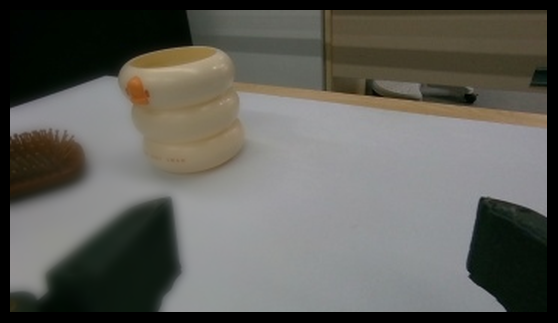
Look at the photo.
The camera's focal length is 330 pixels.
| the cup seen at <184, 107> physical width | 9.6 centimetres. |
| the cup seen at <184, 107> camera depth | 27.8 centimetres. |
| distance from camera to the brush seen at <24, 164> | 30.1 centimetres. |
